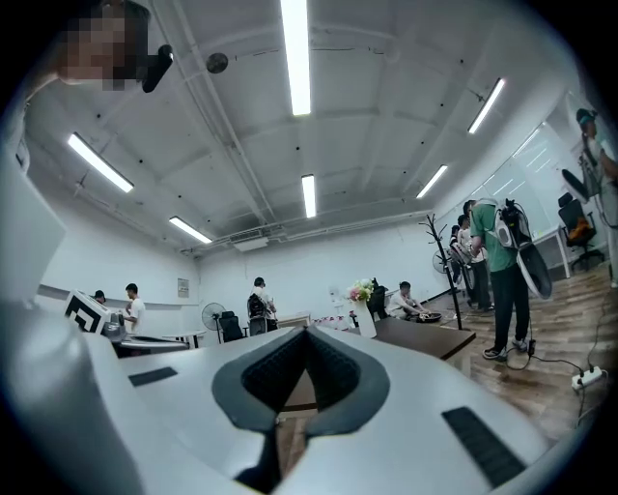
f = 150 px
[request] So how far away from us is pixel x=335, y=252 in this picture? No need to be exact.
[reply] Close to 4.1 meters.
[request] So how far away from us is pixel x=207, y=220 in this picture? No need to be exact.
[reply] Close to 3.2 meters.
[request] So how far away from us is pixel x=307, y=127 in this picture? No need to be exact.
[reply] Close to 2.0 meters.
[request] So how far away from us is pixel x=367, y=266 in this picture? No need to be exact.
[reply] Close to 3.9 meters.
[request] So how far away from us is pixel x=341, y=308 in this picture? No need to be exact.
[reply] Close to 3.5 meters.
